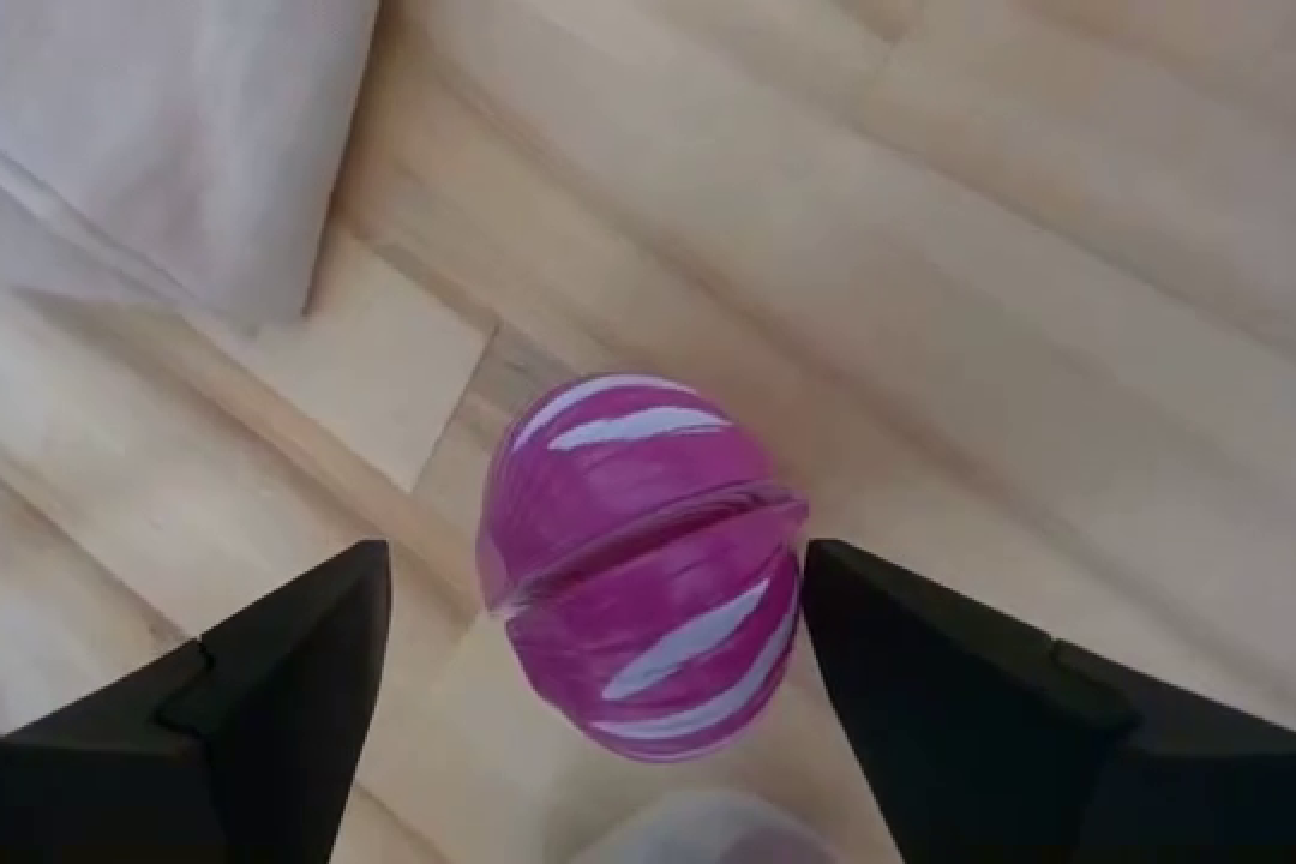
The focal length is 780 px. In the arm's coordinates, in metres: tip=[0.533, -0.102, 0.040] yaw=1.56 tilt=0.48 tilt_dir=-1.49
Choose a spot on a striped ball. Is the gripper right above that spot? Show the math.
Striped ball: at (642, 524)
Where the gripper would land: (614, 572)
Gap right in the image ≈ 0.008 m
Gap up in the image ≈ 0.015 m
Image right, in the arm's axes = (cos(yaw), sin(yaw)) = (cos(1.56), sin(1.56)) = (0.011, 1.000)
Image up, in the arm's axes = (-sin(yaw), cos(yaw)) = (-1.000, 0.011)
Move = gap right × image right + gap up × image up = 0.008 × (0.011, 1.000) + 0.015 × (-1.000, 0.011) = (-0.015, 0.008) m
Target = tip + move = (0.533, -0.102) + (-0.015, 0.008) = (0.518, -0.094) m
Distance to move = √((-0.015)² + 0.008²) = 0.017 m
Lined up (within 0.02 m)? 0.017 < 0.02, so yes
